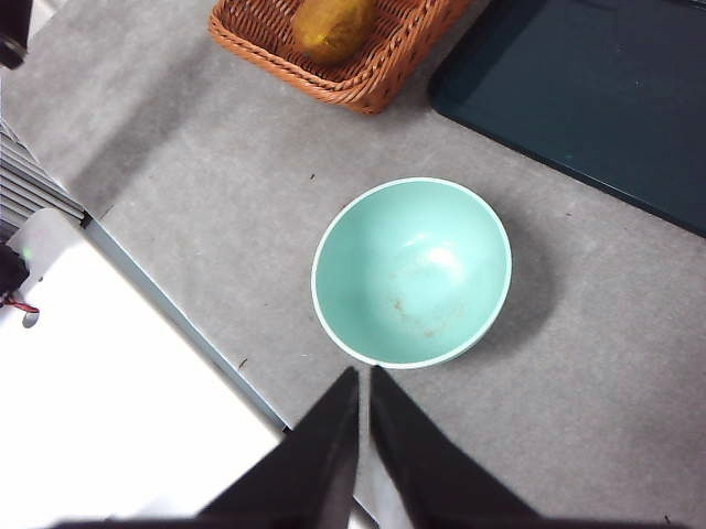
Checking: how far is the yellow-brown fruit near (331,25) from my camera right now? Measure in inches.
approximately 15.7 inches
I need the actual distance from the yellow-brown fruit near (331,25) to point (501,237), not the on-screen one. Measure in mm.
approximately 233 millimetres
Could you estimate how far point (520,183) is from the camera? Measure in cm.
approximately 34.9 centimetres
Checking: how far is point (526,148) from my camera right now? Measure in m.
approximately 0.351 metres
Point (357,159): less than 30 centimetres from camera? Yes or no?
no
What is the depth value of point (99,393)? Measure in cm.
approximately 39.8 centimetres
